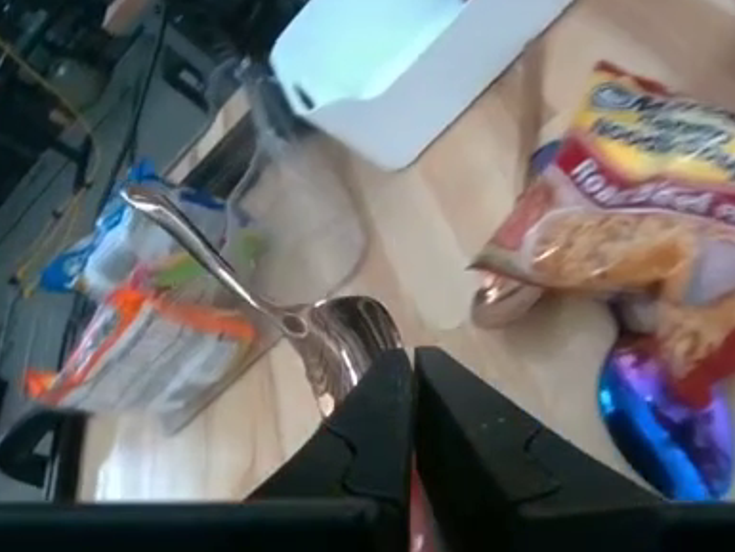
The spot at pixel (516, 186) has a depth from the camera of 34.8 cm.
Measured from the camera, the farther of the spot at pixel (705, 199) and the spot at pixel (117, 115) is the spot at pixel (117, 115).
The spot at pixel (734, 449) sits 21.7 cm from the camera.
